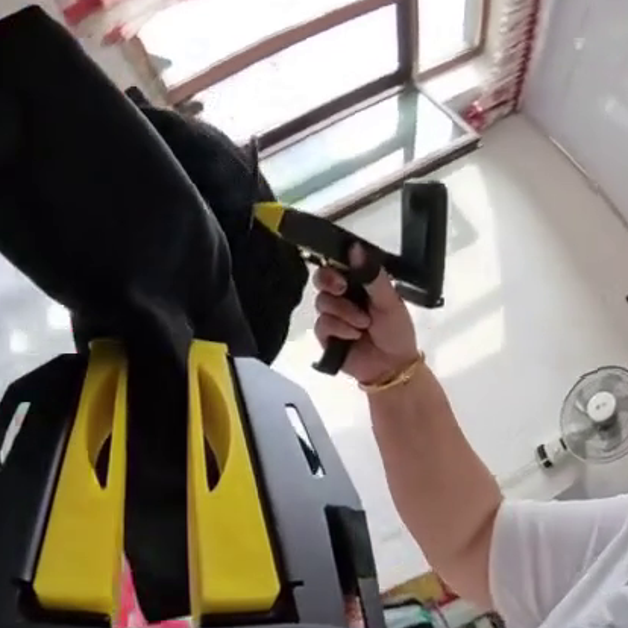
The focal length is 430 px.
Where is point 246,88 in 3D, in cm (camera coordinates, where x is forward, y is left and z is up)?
(196.4, 27.0, 111.8)

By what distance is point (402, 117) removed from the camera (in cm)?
264.9

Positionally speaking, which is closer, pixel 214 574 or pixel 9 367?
pixel 214 574

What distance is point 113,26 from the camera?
1.096 m

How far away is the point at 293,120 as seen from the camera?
229.6cm

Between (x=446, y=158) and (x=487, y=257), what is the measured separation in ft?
2.033

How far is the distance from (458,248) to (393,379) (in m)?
2.292

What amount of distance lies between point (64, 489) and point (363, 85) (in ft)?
8.861

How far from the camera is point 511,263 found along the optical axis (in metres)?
2.451

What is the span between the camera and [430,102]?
249.9 centimetres

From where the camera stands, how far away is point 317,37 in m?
1.926

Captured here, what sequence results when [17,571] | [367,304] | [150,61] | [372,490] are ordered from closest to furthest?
[17,571] < [367,304] < [150,61] < [372,490]

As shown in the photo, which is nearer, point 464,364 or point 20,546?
point 20,546

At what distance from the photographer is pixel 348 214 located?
100.52 inches

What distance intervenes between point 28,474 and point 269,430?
52 mm

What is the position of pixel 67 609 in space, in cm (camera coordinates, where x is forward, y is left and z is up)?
(4.9, 3.5, -4.7)

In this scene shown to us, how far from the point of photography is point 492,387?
2.284 metres

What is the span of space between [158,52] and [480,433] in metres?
2.380

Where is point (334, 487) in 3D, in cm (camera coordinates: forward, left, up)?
(8.5, -0.6, -3.5)

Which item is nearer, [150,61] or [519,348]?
[150,61]

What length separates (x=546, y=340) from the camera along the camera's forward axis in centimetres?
231.0

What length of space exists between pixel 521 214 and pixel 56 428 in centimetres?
286.5

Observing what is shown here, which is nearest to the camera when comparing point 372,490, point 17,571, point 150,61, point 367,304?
point 17,571
